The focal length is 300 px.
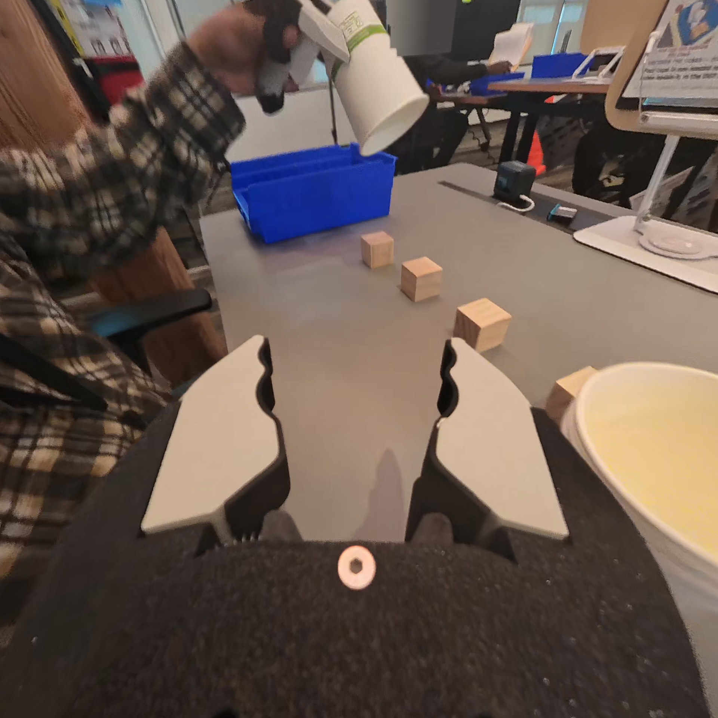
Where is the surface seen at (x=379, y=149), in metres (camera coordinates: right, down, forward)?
(0.025, -0.264, 0.379)

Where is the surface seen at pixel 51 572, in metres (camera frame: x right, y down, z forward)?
(-0.052, 0.036, 0.051)

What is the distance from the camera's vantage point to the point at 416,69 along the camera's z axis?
2028 mm

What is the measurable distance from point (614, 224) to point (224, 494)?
0.708m

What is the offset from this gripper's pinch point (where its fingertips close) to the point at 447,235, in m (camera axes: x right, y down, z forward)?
(0.161, -0.215, 0.402)

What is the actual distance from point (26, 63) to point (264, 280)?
528 mm

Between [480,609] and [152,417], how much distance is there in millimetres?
376

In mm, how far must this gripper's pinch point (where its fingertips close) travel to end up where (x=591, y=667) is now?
119

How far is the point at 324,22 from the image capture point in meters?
0.284

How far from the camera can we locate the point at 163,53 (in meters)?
3.255

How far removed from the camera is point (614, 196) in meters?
2.312

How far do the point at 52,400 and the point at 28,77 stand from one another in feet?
2.093

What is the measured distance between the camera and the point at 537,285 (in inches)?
16.28

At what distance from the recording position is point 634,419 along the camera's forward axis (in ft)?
0.476

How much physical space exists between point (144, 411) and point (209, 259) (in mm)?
325

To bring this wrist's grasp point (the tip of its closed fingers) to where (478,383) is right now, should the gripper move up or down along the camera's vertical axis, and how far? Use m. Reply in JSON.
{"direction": "down", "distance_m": 0.017}

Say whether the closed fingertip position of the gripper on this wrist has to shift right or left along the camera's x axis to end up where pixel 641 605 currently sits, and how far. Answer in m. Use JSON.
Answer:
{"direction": "right", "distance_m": 0.046}

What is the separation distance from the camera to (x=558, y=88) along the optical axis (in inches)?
61.04

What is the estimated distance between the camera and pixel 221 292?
0.456m

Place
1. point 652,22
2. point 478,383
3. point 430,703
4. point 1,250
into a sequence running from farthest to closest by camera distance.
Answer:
point 652,22
point 1,250
point 478,383
point 430,703

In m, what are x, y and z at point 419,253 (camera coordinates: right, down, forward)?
(0.101, -0.176, 0.504)

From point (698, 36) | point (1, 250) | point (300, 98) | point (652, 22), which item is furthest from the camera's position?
point (300, 98)

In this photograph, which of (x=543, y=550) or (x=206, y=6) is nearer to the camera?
(x=543, y=550)

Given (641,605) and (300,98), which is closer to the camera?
(641,605)

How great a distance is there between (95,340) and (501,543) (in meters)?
0.410

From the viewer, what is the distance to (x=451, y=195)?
27.42 inches

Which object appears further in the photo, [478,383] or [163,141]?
[163,141]
